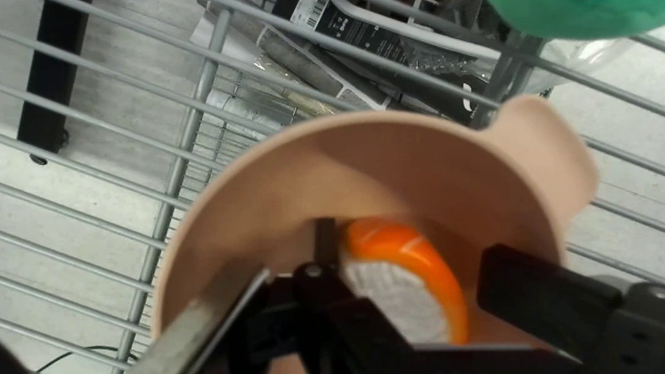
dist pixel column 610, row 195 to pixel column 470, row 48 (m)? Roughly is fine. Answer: roughly 0.49 m
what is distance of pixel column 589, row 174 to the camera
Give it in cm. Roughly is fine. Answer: That's 15 cm.
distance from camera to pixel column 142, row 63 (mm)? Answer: 854 mm, roughly.
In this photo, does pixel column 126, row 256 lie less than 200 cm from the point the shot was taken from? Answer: yes
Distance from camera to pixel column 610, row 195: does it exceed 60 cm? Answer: yes
